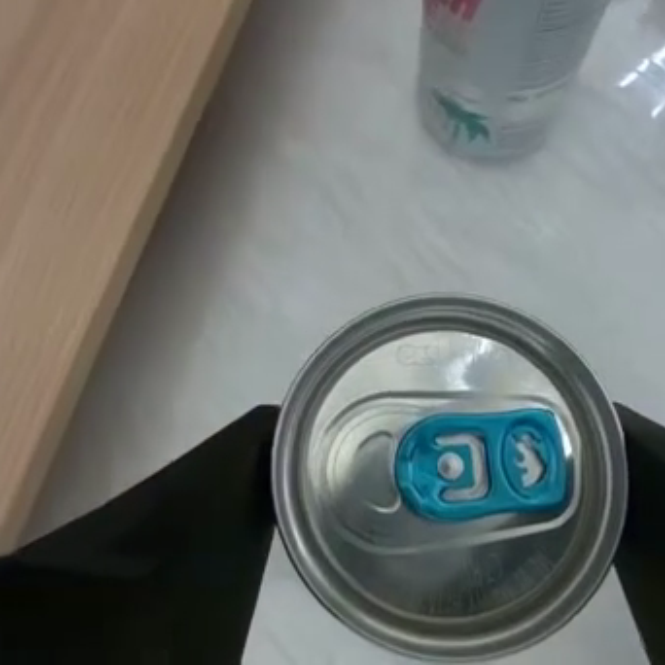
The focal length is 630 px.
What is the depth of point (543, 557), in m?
0.084
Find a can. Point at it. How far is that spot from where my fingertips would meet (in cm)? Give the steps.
Where the fingertips would meet: pixel (423, 430), depth ~ 11.0 cm
Can: pixel (452, 467), depth ~ 8.8 cm
Forward = object depth - fingertip depth = 8.8 - 11.0 = -2.2 cm
Right of the fingertips ~ 0.2 cm
Down from the fingertips ~ 0.1 cm
Straight-line distance = sqrt(forward**2 + right**2 + down**2) = sqrt((-2.2)**2 + 0.2**2 + 0.1**2) = 2.2 cm
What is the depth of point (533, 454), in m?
0.088
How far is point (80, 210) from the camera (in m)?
0.201
